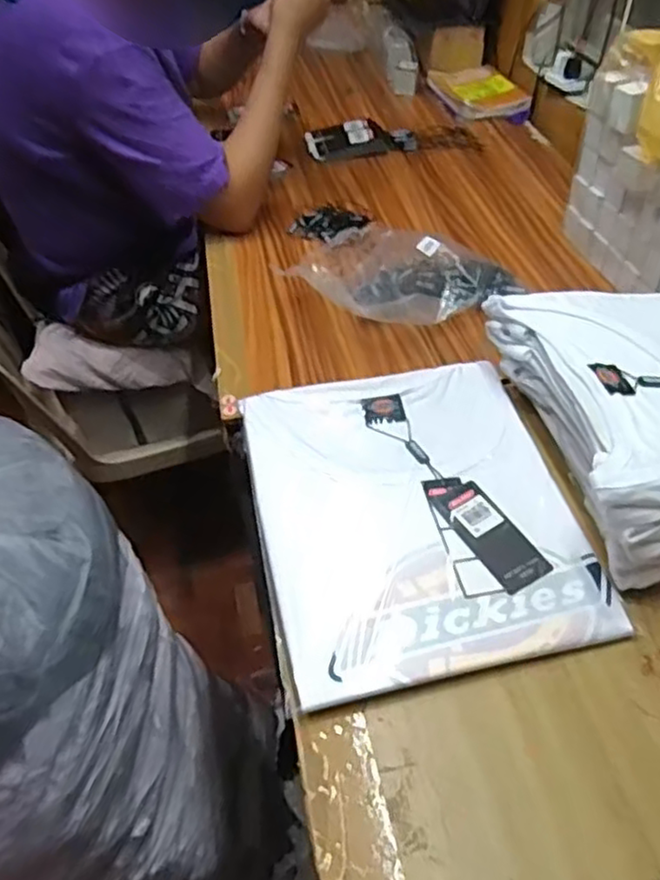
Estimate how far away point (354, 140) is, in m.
1.172
